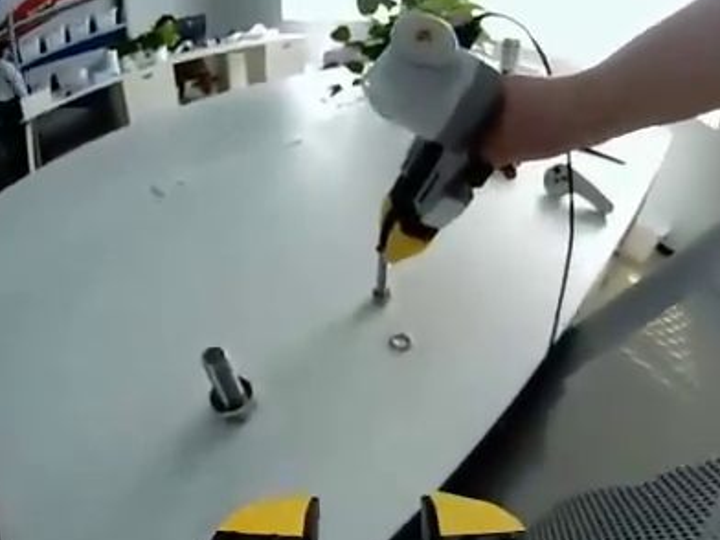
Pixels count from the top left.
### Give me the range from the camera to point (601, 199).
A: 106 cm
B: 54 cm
B: 54 cm

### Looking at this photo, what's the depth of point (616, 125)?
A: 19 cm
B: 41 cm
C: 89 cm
A: 19 cm

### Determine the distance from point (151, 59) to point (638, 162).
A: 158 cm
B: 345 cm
B: 345 cm

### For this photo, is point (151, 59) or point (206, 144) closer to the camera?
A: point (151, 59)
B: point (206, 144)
B: point (206, 144)

